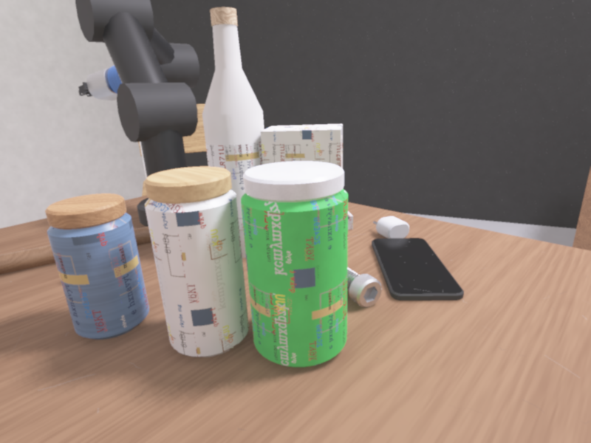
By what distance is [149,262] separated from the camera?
1.604ft

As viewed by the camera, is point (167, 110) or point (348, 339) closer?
point (348, 339)

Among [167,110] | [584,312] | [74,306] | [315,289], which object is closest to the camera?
[315,289]

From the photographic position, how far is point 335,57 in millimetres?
2601

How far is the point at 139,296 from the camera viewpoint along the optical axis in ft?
1.131

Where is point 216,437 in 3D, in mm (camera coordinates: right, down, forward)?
(-50, 138, 233)

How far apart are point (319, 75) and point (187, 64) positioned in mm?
2109

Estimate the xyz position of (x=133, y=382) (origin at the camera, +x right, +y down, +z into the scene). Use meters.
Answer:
(-0.125, 0.125, 0.281)

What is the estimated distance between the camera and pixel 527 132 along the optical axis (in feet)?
7.444

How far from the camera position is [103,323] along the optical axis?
323 mm

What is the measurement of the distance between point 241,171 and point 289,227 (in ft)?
0.746

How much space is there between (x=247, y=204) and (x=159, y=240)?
0.236ft

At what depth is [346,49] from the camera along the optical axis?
100.65 inches

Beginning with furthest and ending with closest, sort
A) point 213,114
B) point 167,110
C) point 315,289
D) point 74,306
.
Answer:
1. point 167,110
2. point 213,114
3. point 74,306
4. point 315,289

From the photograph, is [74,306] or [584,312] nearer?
[74,306]

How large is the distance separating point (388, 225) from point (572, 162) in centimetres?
233.3

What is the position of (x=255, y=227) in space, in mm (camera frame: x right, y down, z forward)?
(-28, 4, 256)

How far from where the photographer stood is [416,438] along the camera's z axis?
0.227 m

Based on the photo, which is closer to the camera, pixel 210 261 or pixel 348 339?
pixel 210 261

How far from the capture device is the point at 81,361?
0.307 meters

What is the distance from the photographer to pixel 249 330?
1.110 ft

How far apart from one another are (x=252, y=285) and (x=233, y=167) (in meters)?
0.209

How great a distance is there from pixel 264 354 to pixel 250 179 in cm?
14.1
